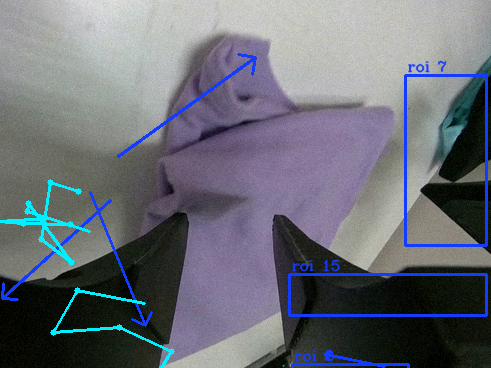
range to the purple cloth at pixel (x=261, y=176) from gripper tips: 5 cm
